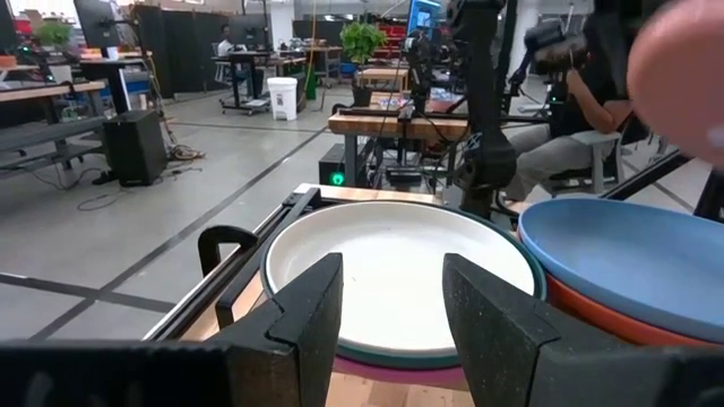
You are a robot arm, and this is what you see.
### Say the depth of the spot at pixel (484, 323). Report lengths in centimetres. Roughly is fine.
It's 8 cm away.

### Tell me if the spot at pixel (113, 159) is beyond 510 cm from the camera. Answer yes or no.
no

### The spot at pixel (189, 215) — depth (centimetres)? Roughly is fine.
It's about 254 cm away.

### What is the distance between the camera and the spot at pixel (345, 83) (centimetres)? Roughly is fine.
Somewhere near 588 cm.

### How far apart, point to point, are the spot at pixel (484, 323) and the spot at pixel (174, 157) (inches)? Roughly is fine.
The distance is about 158 in.

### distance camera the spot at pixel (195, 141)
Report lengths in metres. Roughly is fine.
That's 4.20 m.

